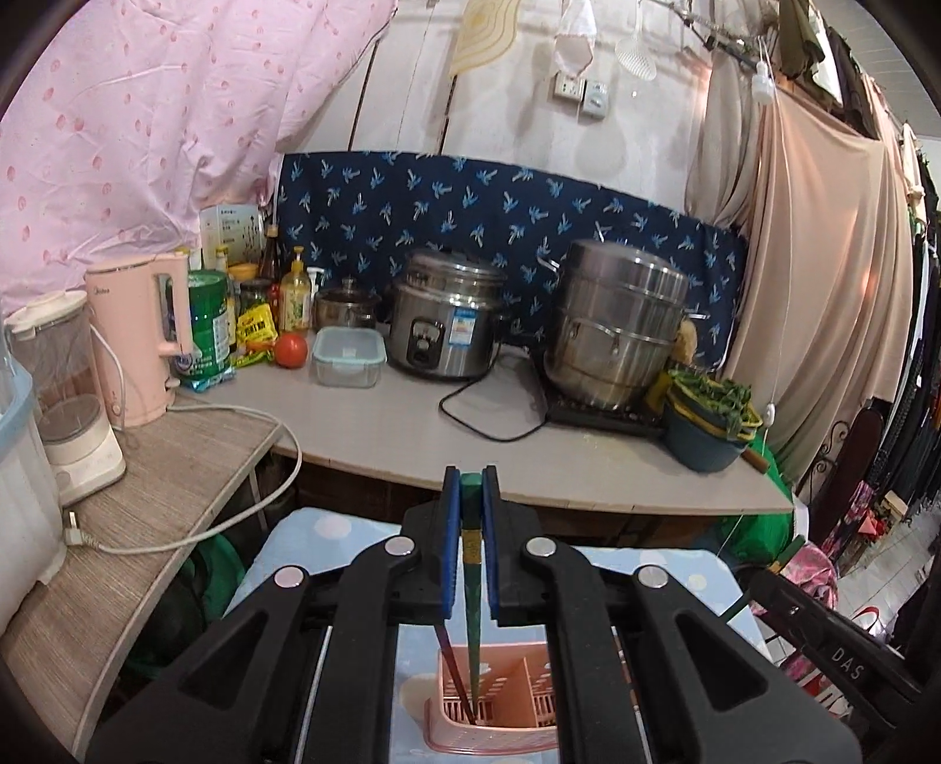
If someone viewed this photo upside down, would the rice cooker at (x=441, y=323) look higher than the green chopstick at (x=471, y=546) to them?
No
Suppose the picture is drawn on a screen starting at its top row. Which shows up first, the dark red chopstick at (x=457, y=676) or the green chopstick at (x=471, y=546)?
The green chopstick
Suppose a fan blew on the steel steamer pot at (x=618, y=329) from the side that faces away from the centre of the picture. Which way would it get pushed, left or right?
Left
